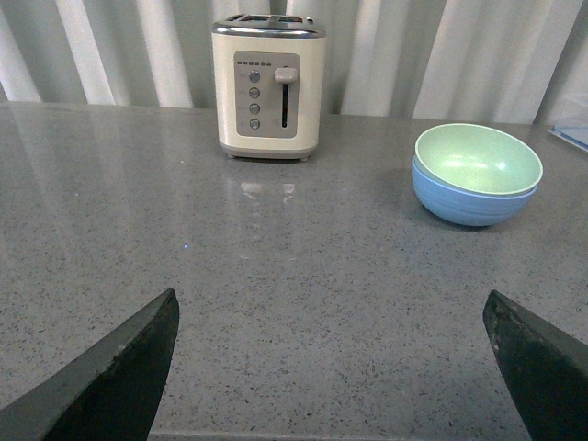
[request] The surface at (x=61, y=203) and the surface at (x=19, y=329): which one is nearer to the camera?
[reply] The surface at (x=19, y=329).
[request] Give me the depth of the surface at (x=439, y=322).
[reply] 0.293 metres.
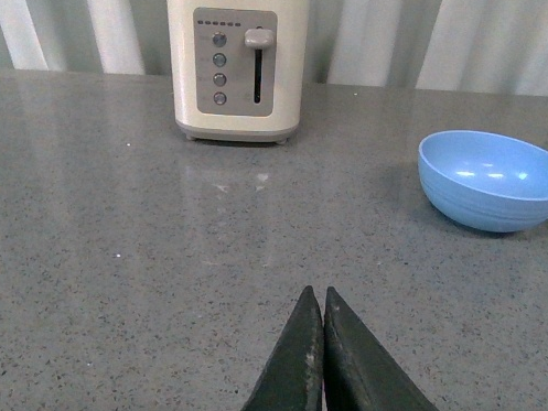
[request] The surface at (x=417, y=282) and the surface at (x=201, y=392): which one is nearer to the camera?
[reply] The surface at (x=201, y=392).
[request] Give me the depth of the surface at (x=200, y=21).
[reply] 0.439 metres.
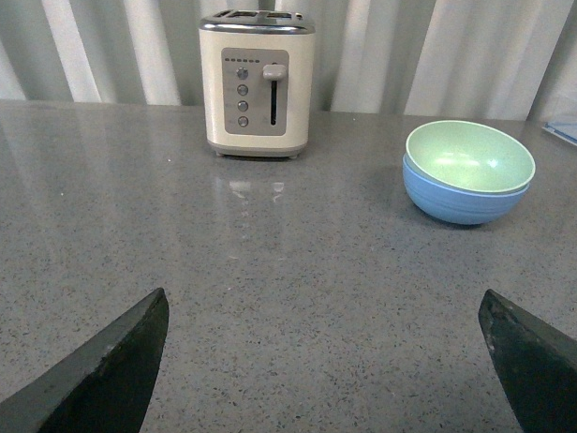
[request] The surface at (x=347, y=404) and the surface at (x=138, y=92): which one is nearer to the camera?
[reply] The surface at (x=347, y=404).
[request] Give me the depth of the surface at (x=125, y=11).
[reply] 0.696 metres.
